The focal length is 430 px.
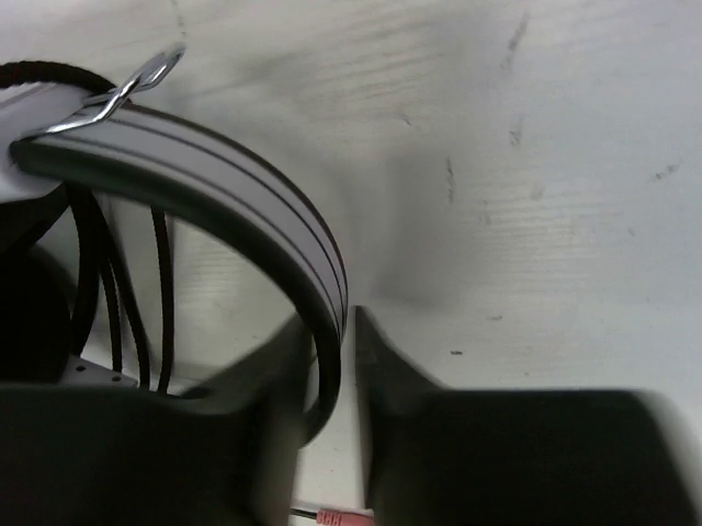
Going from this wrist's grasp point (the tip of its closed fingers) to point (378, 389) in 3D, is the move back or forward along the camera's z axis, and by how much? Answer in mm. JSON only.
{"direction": "back", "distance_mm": 72}

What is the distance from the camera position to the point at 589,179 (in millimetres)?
134

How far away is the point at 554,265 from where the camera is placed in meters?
0.15

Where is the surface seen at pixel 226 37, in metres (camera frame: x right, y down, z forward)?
(-0.041, -0.076, 0.140)

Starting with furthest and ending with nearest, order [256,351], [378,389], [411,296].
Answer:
[411,296] > [256,351] > [378,389]

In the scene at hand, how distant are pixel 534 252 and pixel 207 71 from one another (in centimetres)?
12.8

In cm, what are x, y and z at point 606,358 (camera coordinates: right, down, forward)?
(9.4, 3.3, 15.8)

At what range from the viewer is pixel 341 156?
0.485 ft

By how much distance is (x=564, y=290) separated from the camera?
15.0 centimetres

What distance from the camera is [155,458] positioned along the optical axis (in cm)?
3.6

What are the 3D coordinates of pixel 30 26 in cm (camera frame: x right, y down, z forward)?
(-11.5, -8.7, 15.3)

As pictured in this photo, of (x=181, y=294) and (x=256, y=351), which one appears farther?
(x=181, y=294)

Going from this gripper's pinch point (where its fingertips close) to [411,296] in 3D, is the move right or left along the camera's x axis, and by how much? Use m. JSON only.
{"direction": "right", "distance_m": 0.029}

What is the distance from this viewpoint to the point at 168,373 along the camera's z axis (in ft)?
0.68

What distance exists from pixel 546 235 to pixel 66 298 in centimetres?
21.2

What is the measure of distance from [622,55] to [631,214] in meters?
0.05

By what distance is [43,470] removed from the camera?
0.03 metres

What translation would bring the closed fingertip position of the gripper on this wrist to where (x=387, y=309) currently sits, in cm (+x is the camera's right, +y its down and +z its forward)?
(2.1, -0.1, 2.0)

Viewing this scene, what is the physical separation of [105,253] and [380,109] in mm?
134

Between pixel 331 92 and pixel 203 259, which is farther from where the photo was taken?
pixel 203 259

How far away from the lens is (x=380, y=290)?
166 millimetres

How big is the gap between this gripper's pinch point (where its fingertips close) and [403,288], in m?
0.03

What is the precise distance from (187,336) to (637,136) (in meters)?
0.19

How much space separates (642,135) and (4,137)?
0.524ft

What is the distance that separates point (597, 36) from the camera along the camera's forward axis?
0.12 m

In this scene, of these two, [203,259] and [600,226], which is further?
[203,259]

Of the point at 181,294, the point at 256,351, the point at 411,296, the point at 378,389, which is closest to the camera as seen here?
the point at 378,389
